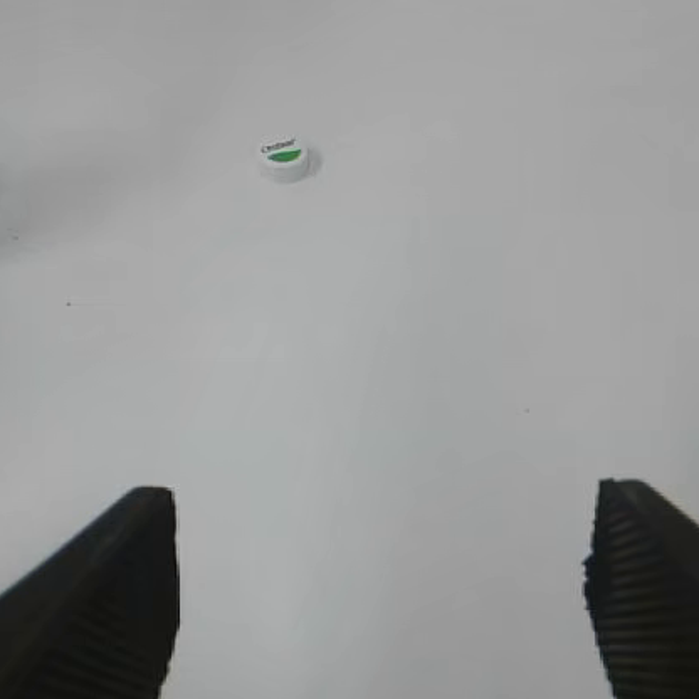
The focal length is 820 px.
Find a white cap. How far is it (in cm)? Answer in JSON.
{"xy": [284, 155], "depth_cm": 49.7}
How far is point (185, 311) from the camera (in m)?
0.435
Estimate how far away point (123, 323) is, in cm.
42.7
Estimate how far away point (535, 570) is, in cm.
37.3
